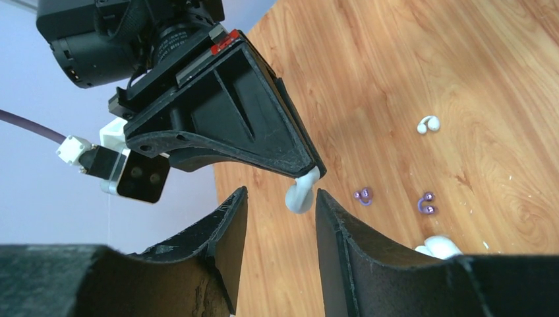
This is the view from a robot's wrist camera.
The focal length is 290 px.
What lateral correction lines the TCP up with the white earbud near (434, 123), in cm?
right: 19.2 cm

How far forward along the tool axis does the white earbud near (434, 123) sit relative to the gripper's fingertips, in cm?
about 18.5 cm

